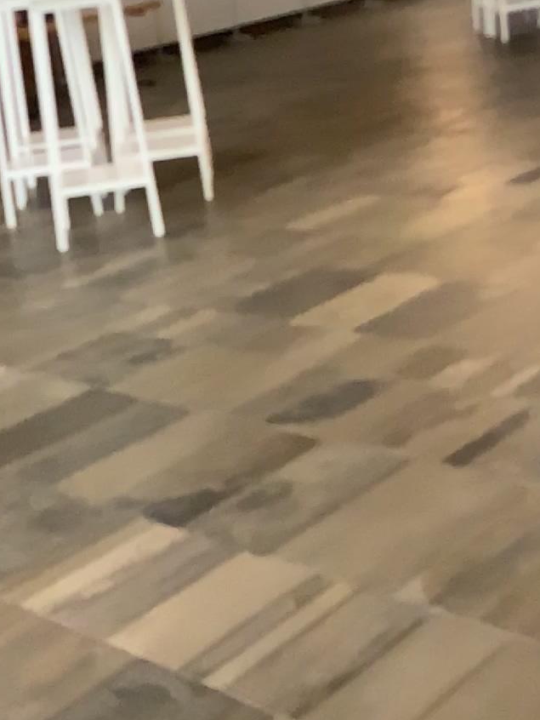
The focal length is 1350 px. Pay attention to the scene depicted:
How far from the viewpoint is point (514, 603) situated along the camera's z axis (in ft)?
9.20

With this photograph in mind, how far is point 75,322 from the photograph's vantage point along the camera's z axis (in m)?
4.88

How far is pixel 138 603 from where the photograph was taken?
296 cm

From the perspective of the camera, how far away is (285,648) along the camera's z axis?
107 inches

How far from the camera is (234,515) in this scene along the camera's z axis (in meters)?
3.33

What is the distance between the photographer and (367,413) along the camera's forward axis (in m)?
3.84

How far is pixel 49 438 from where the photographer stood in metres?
3.93

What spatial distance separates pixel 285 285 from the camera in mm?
5004
